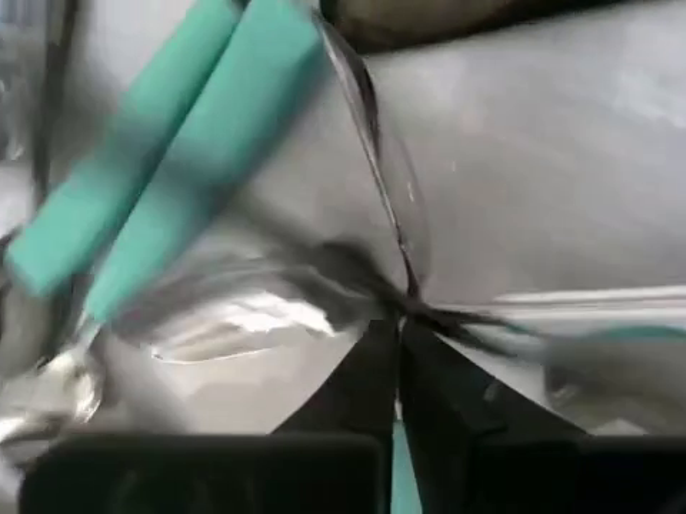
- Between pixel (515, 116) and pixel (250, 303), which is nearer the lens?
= pixel (515, 116)
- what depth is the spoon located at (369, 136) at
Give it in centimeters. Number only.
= 10.9
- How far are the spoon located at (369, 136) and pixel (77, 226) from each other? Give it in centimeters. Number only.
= 9.0
